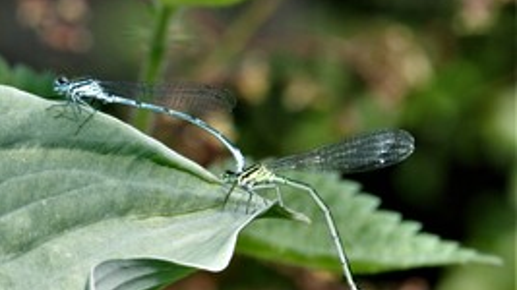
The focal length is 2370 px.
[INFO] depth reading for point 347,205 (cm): 35.3
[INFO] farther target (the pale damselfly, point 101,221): pale damselfly
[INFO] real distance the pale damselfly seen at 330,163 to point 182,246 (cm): 9.2
